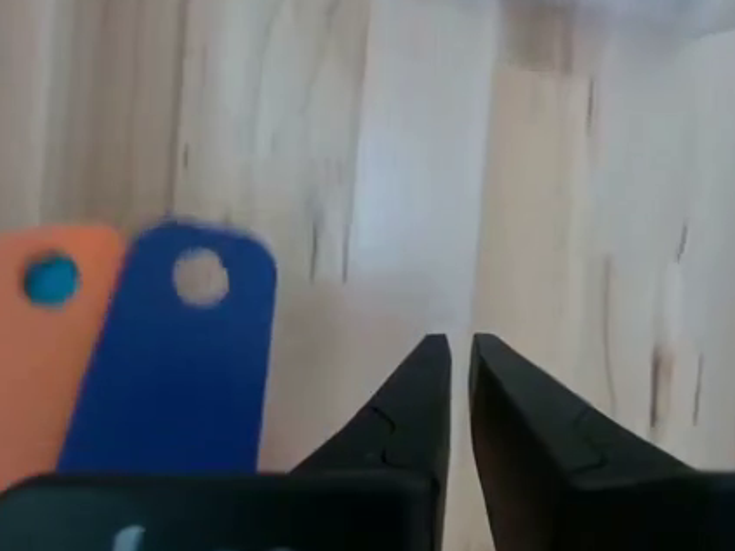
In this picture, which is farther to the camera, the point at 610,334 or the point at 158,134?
the point at 610,334

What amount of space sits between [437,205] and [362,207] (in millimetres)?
25

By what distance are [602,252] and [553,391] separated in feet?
0.449

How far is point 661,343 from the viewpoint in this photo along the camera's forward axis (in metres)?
0.207

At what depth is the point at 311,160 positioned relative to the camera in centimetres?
17.5

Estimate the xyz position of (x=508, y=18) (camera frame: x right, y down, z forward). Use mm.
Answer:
(48, -88, 187)

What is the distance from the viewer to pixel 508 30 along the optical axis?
18.8cm

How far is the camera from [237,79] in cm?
16.9

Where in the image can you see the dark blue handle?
(176, 365)

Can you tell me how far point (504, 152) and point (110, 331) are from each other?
0.441 ft

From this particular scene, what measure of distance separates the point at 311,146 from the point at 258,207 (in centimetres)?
2.5

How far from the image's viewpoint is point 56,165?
0.160 m

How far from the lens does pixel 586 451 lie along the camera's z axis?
0.062 metres

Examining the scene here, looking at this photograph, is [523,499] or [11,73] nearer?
[523,499]

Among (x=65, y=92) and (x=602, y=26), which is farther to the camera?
(x=602, y=26)

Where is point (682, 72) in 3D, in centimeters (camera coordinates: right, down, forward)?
(12.0, -7.8, 20.4)

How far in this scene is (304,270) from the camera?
176mm

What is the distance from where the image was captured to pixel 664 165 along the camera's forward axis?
204mm
